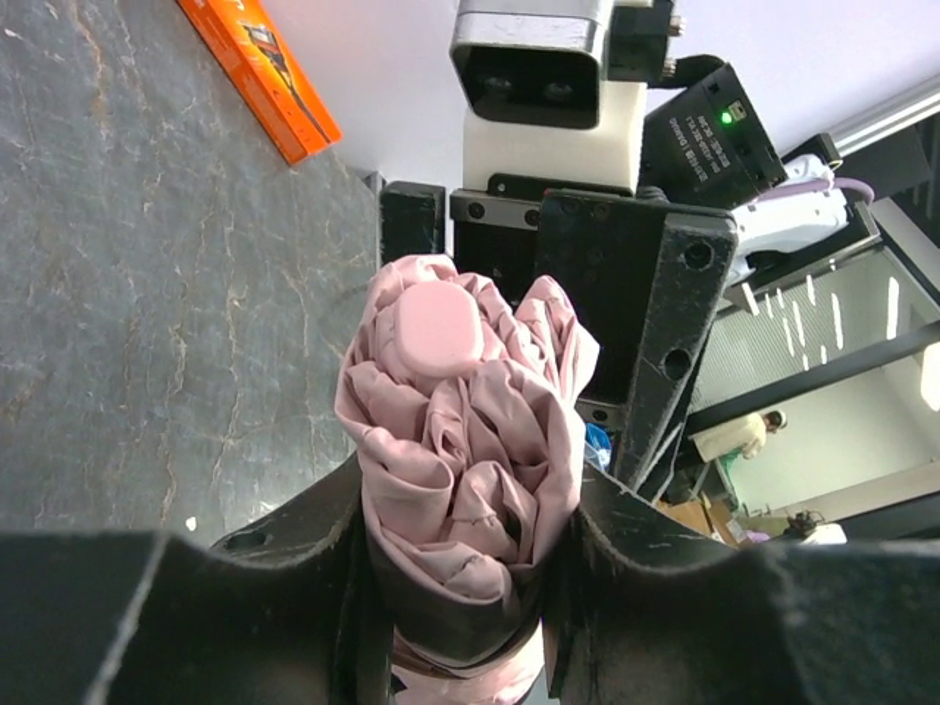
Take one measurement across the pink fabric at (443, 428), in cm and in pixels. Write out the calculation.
Real size ~ 4.1 cm
Edge pixels: (339, 414), (582, 447)
Size in the image = sqrt((582 - 339)**2 + (447 - 414)**2) = 245 px
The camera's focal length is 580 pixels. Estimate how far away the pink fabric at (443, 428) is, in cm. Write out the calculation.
Depth = focal length * real size / size in the image = 580 * 4.1 / 245 = 9.7 cm
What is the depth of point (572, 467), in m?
0.092
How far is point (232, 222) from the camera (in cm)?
42.4
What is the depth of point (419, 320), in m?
0.101
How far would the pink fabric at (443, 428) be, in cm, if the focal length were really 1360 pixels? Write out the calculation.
Depth = focal length * real size / size in the image = 1360 * 4.1 / 245 = 22.8 cm
